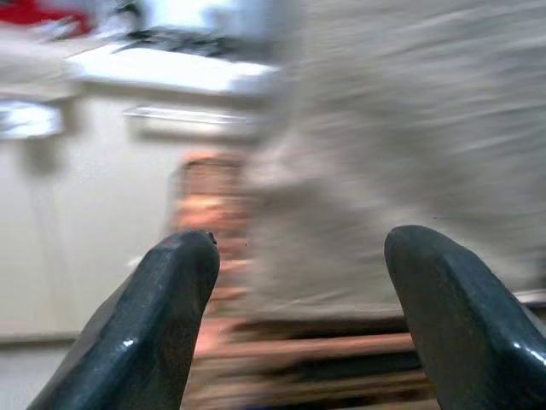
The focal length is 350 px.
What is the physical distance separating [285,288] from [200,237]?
21.3 cm

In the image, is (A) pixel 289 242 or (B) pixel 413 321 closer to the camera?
(B) pixel 413 321

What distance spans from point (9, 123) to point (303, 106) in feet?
2.149

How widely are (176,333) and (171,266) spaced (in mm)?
13

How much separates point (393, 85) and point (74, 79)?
0.627 metres

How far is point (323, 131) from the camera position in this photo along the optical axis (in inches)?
9.32

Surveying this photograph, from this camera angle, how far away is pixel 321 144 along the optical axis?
0.241 metres

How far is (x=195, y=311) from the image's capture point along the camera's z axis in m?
0.082

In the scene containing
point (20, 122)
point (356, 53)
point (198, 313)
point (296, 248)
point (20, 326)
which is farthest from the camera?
point (20, 326)

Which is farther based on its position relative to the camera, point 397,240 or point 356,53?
point 356,53

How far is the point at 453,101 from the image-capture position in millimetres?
241

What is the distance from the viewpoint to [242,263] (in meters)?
0.283

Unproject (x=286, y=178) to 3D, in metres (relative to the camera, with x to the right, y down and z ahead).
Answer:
(0.007, -0.019, 0.248)

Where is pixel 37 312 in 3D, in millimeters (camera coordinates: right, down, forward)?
(-582, 263, 843)

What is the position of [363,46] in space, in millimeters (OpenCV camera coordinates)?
(55, -99, 217)

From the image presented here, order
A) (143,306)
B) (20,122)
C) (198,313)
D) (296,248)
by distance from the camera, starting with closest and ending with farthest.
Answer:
1. (143,306)
2. (198,313)
3. (296,248)
4. (20,122)

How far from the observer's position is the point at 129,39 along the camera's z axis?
2.836ft

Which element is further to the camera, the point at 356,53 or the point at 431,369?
the point at 356,53

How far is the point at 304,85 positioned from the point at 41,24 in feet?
3.165

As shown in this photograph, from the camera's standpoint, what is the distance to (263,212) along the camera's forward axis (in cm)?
25.8

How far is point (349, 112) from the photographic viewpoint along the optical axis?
23.3 centimetres

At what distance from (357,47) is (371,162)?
0.079 meters

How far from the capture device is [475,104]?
0.246 meters
